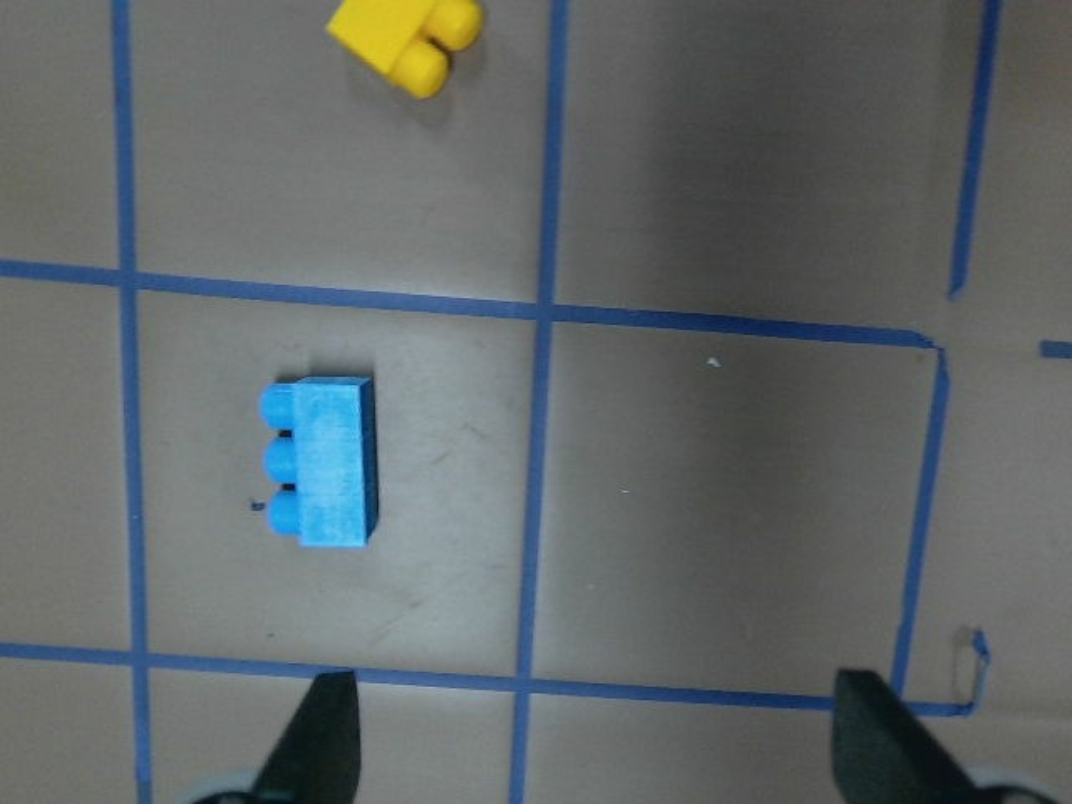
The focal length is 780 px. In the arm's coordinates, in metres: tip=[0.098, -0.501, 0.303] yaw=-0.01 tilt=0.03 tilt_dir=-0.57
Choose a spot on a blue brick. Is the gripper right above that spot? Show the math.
Blue brick: at (327, 461)
Where the gripper would land: (551, 434)
Error right in the image ≈ -0.127 m
Error up in the image ≈ -0.007 m
Image right, in the arm's axes = (cos(yaw), sin(yaw)) = (cos(-0.01), sin(-0.01)) = (1.000, -0.010)
Image up, in the arm's axes = (-sin(yaw), cos(yaw)) = (0.010, 1.000)
Move = error right · image right + error up · image up = -0.127 · (1.000, -0.010) + (-0.007) · (0.010, 1.000) = (-0.127, -0.006) m
New position = tip + move = (0.098, -0.501) + (-0.127, -0.006) = (-0.029, -0.507) m
Distance to move = √((-0.127)² + (-0.006)²) = 0.127 m
Lined up (within 0.02 m)? 0.127 ≥ 0.02, so no
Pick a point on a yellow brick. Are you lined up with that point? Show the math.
Yellow brick: at (411, 34)
Where the gripper would land: (551, 434)
Error right in the image ≈ -0.070 m
Error up in the image ≈ 0.216 m
Image right, in the arm's axes = (cos(yaw), sin(yaw)) = (cos(-0.01), sin(-0.01)) = (1.000, -0.010)
Image up, in the arm's axes = (-sin(yaw), cos(yaw)) = (0.010, 1.000)
Move = error right · image right + error up · image up = -0.070 · (1.000, -0.010) + 0.216 · (0.010, 1.000) = (-0.068, 0.217) m
New position = tip + move = (0.098, -0.501) + (-0.068, 0.217) = (0.030, -0.284) m
Distance to move = √((-0.068)² + 0.217²) = 0.227 m
Lined up (within 0.02 m)? 0.227 ≥ 0.02, so no
